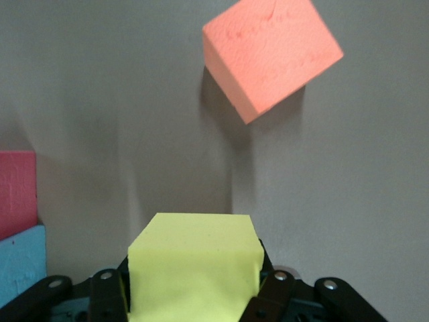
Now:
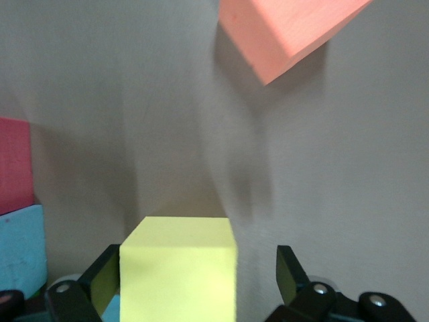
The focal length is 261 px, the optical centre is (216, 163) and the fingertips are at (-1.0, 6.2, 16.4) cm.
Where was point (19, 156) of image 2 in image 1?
[25, 183]
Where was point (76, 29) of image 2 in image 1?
[79, 71]
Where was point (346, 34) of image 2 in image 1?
[322, 79]
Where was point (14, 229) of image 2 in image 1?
[19, 249]
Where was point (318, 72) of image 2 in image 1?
[296, 112]
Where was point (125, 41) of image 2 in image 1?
[121, 83]
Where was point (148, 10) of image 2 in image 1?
[142, 55]
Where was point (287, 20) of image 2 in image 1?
[256, 82]
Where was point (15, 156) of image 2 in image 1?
[21, 183]
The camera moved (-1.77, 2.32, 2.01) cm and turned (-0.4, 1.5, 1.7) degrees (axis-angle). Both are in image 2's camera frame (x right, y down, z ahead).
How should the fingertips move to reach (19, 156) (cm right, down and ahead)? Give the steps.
Match in image 1: (25, 183)
Lens distortion: small
Without the rotation = (25, 183) rotated by (0.4, -1.5, -1.7) degrees = (15, 187)
Shift in y = 187 − 156 = 31 px
Pixels from centre = 187 − 163 = 24 px
Depth = (focal length × move down − pixels from centre × move ahead) / shift = (261 × 2.32 − 24 × 2.01) / 31 = (605.52 − 48.24) / 31 = 557.28 / 31 = 18.0 cm
Right of the camera ≈ -13.8 cm
Down from the camera ≈ -0.5 cm
Offset = (right, down, depth) − fingertips = (-13.8, -0.5, 18.0) − (-1.0, 6.2, 16.4) = (-12.8, -6.7, 1.6) cm
Between the fingers? no
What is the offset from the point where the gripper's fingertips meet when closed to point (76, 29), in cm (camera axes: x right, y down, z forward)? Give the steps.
Match in image 1: (79, 71)
Lens distortion: small
Without the rotation = (79, 71) rotated by (0.4, -1.5, -1.7) degrees = (67, 72)
Shift in y = 72 − 29 = 43 px
Pixels from centre = 72 − 163 = -91 px
Depth = (focal length × move down − pixels from centre × move ahead) / shift = (261 × 2.32 − (-91) × 2.01) / 43 = (605.52 − (-182.91)) / 43 = 788.43 / 43 = 18.3 cm
Right of the camera ≈ -9.9 cm
Down from the camera ≈ -9.6 cm
Offset = (right, down, depth) − fingertips = (-9.9, -9.6, 18.3) − (-1.0, 6.2, 16.4) = (-8.9, -15.8, 1.9) cm
Between the fingers? no
